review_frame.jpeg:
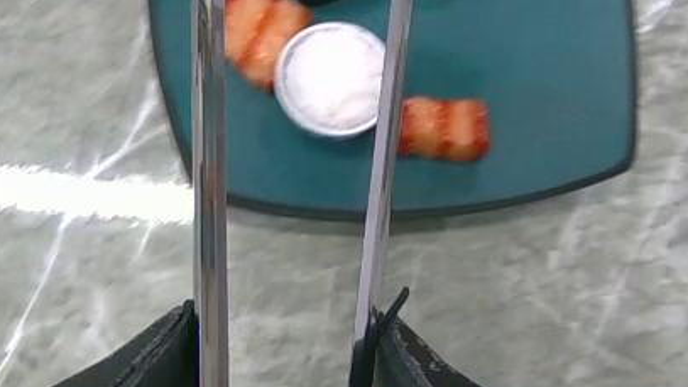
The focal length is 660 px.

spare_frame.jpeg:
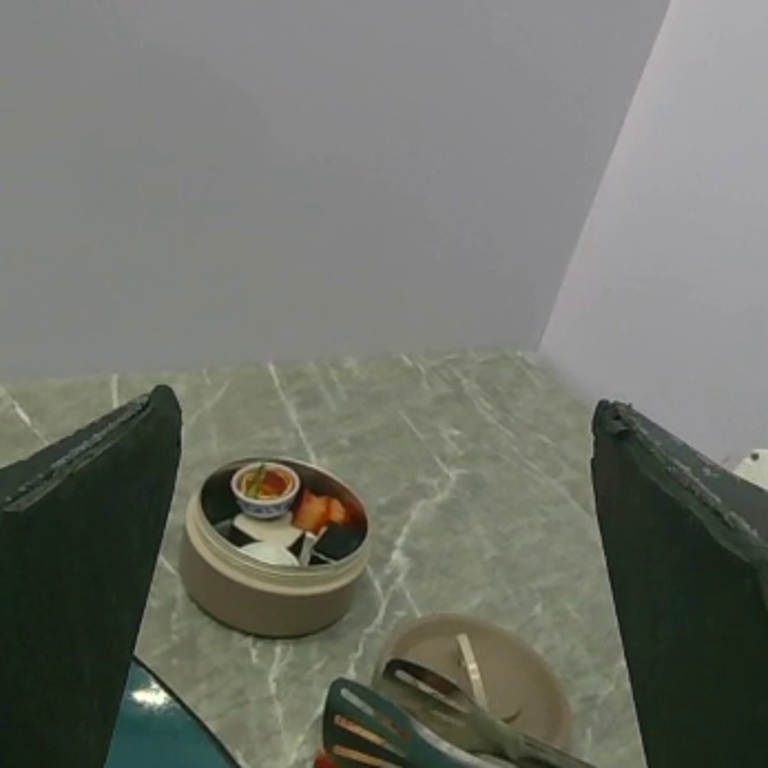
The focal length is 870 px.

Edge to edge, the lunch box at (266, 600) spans 0.110 m.
